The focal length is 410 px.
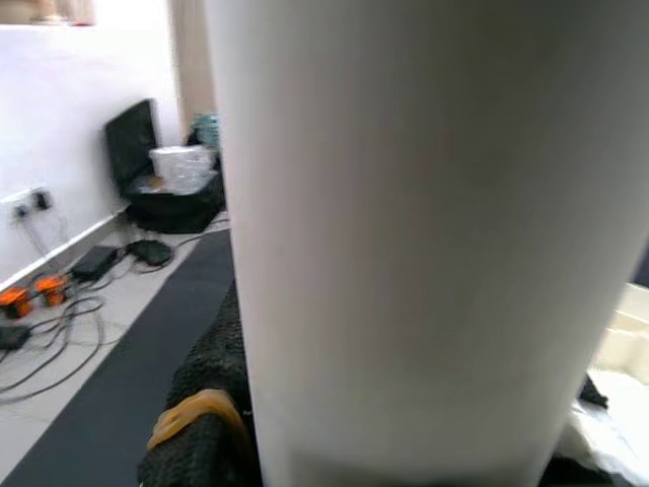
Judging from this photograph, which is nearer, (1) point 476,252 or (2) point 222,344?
(1) point 476,252

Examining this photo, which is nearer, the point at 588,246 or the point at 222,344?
the point at 588,246

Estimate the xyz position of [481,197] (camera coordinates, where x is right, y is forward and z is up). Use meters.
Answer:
(0.016, 0.042, 0.004)

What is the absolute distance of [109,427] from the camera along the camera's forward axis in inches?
8.01

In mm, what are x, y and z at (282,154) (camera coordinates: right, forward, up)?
(-5, 47, 9)

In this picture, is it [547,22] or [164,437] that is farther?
[164,437]

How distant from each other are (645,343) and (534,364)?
0.30 meters

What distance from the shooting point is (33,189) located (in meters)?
1.28

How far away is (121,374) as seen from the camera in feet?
0.76

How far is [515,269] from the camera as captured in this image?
0.149ft

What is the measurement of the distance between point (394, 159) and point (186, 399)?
5.0 centimetres

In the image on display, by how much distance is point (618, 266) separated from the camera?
50 millimetres

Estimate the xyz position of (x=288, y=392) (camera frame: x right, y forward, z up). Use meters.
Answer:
(-0.005, 0.060, -0.023)

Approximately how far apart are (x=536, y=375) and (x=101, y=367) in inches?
9.76

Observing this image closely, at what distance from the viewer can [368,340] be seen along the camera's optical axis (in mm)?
51

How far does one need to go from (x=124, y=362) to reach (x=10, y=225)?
50.61 inches

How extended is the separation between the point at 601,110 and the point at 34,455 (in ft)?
0.82

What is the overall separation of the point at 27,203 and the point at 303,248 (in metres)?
1.53

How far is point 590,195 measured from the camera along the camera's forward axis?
0.04 meters

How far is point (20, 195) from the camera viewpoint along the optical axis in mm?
1238

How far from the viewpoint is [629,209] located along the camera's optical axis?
4.6cm
